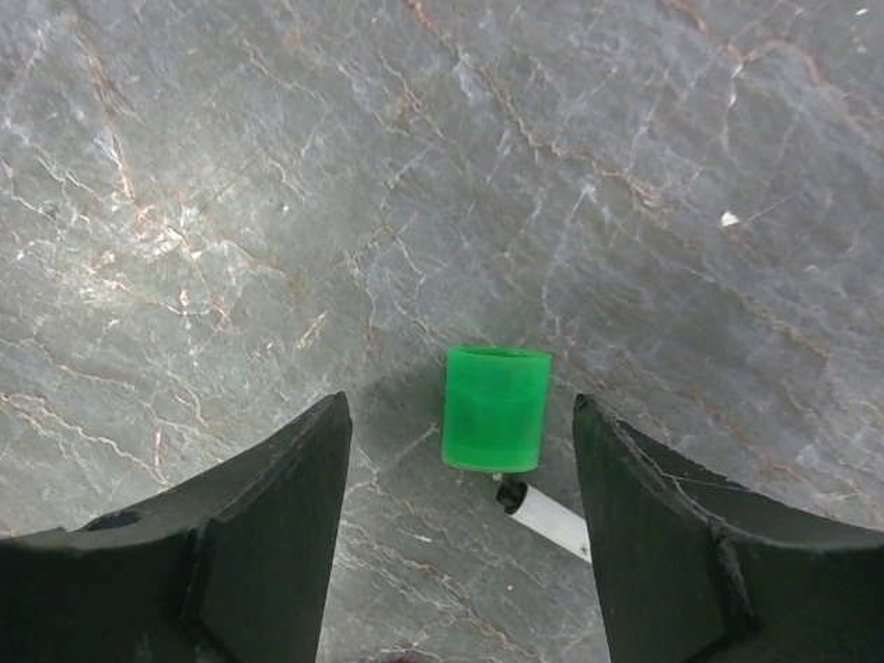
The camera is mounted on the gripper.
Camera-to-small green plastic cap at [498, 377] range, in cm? 15.2 cm
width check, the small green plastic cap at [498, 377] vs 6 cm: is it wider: No
